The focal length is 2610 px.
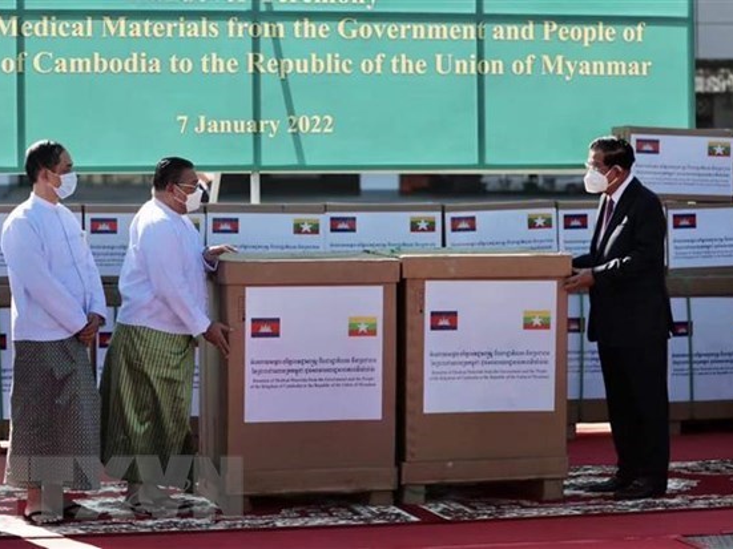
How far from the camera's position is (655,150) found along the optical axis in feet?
58.8

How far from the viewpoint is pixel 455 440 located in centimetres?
1358

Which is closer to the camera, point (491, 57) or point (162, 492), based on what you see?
point (162, 492)

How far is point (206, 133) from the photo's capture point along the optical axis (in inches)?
727

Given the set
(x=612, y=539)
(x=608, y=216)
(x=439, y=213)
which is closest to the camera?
(x=612, y=539)

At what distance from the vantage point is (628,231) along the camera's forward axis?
45.3 ft

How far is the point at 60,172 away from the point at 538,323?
2640 millimetres

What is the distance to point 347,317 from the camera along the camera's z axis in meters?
13.3

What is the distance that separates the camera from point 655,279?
13.9 m

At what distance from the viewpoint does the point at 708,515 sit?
516 inches

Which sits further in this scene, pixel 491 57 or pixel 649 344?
pixel 491 57

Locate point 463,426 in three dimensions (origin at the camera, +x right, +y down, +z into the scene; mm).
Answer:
(505, 788, 13583)

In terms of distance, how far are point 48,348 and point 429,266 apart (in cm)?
203

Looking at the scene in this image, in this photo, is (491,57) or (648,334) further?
(491,57)

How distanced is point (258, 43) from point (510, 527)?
6730mm

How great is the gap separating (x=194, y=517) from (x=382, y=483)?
103cm

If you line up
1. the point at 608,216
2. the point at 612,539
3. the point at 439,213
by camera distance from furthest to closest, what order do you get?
the point at 439,213, the point at 608,216, the point at 612,539

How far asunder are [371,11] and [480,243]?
7.10 feet

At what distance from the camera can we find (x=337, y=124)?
61.4 feet

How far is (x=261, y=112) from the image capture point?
732 inches

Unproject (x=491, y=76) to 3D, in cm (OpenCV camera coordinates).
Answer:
(91, -144, 1900)

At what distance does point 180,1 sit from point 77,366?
237 inches

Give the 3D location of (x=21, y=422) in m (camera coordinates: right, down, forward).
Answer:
(-1.70, 0.73, 12.91)
